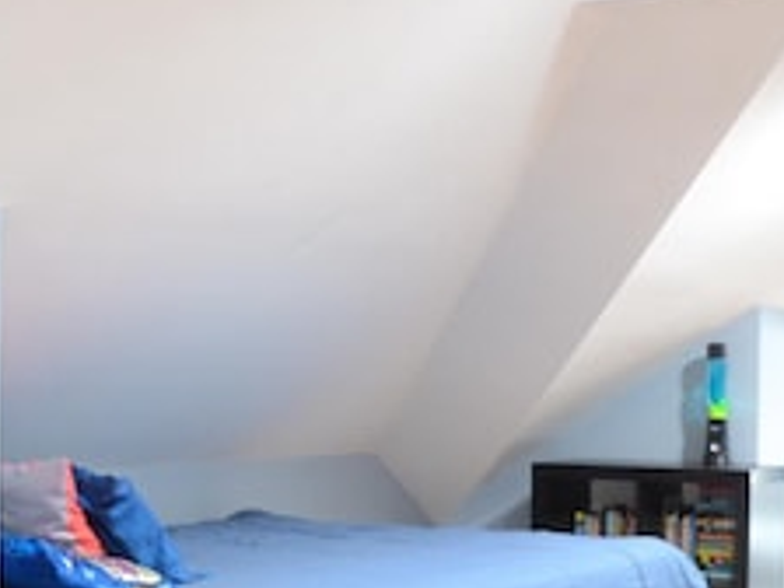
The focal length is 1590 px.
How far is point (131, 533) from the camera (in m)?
3.77
